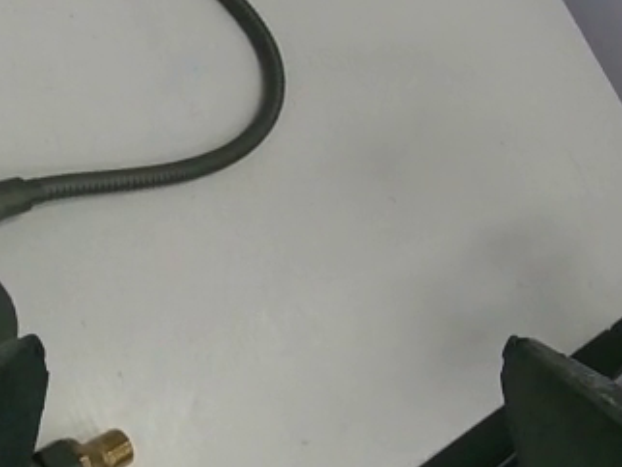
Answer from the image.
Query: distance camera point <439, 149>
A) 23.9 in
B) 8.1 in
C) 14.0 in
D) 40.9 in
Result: A
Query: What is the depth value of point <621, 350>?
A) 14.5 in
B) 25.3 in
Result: B
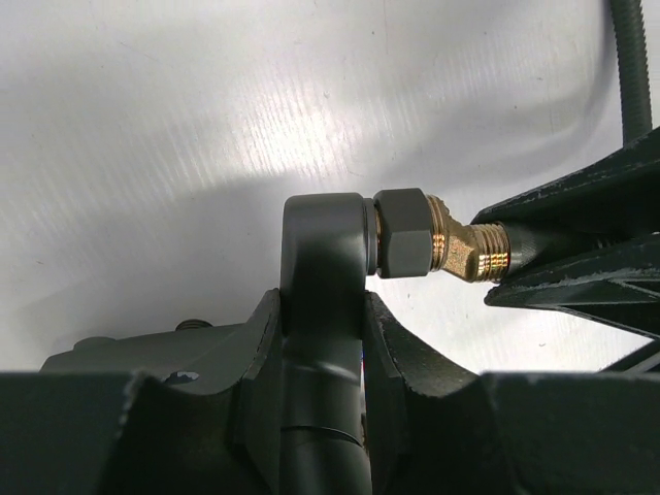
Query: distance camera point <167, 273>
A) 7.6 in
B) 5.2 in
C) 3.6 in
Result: A
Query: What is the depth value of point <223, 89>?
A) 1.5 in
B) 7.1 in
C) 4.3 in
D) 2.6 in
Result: B
